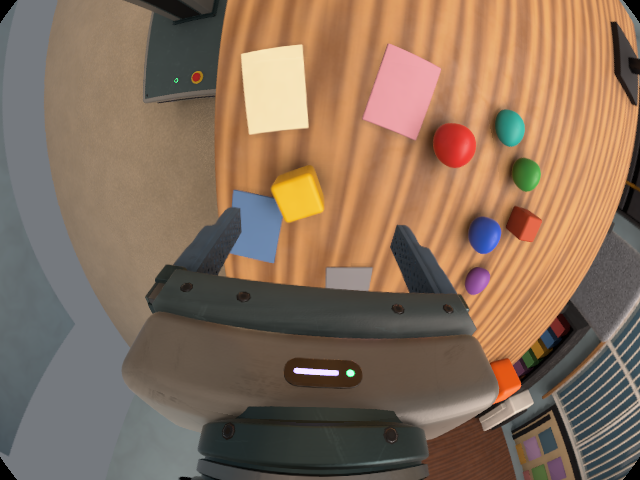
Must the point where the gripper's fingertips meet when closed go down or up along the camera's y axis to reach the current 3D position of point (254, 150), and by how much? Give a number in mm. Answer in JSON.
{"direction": "up", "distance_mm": 109}

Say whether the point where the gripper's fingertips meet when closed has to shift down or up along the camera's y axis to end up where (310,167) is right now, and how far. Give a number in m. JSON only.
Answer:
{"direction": "up", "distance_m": 0.081}

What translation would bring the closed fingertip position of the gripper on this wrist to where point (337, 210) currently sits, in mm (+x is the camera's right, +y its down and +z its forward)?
(26, -33, 165)

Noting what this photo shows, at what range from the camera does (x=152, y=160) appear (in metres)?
0.977

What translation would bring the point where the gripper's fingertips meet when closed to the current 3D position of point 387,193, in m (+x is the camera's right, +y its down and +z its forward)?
(0.096, -0.057, 0.150)

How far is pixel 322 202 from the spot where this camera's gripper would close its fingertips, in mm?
115

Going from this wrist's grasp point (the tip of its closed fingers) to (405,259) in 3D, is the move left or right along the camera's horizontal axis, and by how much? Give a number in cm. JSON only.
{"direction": "right", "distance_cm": 5.5}

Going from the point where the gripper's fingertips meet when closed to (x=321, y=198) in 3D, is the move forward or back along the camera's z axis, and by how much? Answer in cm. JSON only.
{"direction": "forward", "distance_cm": 11.1}

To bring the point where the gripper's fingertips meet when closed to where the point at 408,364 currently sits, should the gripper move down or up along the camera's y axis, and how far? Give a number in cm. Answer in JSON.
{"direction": "down", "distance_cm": 4.2}

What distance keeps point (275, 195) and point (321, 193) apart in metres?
0.060

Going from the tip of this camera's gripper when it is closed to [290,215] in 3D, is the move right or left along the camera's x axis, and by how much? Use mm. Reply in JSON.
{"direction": "left", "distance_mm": 34}

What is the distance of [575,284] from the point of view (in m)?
0.440

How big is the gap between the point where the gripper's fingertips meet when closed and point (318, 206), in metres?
0.110

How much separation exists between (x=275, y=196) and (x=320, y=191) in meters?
0.057

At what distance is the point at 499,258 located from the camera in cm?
37.4

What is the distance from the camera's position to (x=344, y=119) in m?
0.263

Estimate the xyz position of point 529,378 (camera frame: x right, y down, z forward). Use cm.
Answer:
(163.6, 108.2, 105.5)

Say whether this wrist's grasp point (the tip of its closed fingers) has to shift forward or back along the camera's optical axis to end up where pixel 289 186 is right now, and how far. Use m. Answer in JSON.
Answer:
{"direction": "forward", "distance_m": 0.093}

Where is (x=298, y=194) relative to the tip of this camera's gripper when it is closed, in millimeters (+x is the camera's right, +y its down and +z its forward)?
(-23, -43, 98)

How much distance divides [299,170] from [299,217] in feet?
0.193
